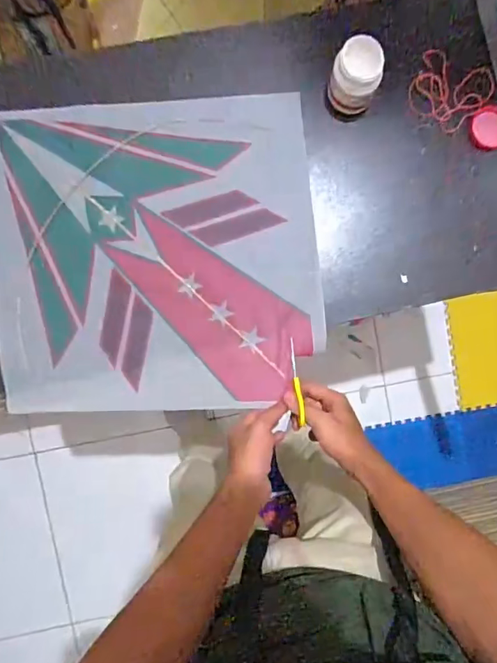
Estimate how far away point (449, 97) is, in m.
0.642
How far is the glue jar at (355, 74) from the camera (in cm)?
59.5
